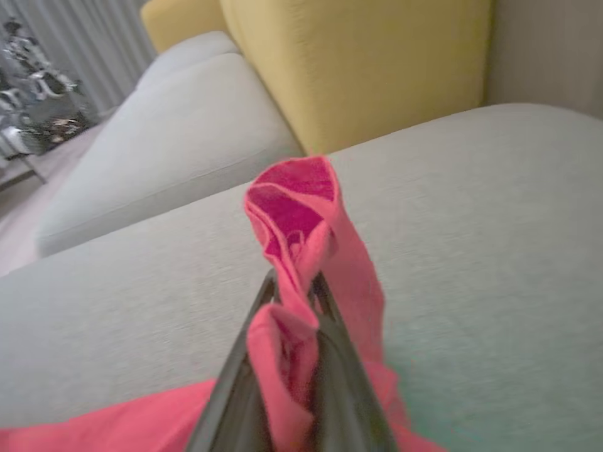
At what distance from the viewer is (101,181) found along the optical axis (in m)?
0.609

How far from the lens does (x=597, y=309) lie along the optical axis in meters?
0.171

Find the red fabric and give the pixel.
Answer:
(297,208)

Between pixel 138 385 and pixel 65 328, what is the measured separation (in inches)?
4.86

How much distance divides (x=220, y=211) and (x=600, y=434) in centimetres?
34.3

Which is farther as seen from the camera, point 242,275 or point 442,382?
point 242,275

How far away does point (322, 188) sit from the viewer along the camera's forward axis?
11.5 cm

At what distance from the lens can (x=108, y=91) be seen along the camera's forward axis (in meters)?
3.229

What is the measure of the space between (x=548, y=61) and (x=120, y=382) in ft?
1.994

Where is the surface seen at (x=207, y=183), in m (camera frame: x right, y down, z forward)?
(-0.170, -0.076, 0.562)

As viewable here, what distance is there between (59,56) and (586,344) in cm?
413.3

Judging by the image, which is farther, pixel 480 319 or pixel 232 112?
pixel 232 112

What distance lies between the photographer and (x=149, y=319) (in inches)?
9.70

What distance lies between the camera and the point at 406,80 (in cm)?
49.0

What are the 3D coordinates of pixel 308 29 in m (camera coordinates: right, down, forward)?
(0.008, -0.262, 0.434)

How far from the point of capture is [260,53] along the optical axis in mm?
808

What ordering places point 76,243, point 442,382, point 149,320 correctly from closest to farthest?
point 442,382
point 149,320
point 76,243

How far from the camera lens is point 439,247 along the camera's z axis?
9.14 inches
